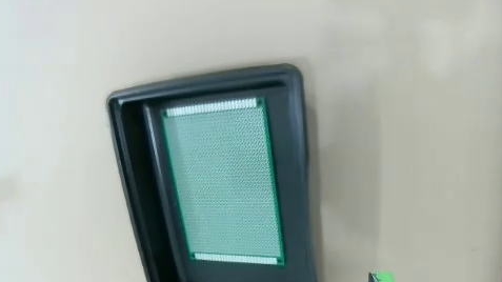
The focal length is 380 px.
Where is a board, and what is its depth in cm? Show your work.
Location: (220, 183)
Endpoints: (212, 102), (233, 262)
Size in pixels = √((233 − 212)² + (262 − 102)²) = 161 px
Physical size ≈ 12.0 cm
Depth = focal length × physical size / size in pixels = 380 × 12.0 / 161 = 28.3 cm
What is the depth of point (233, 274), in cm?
29.0
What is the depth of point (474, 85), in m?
0.197
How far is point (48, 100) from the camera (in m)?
0.294
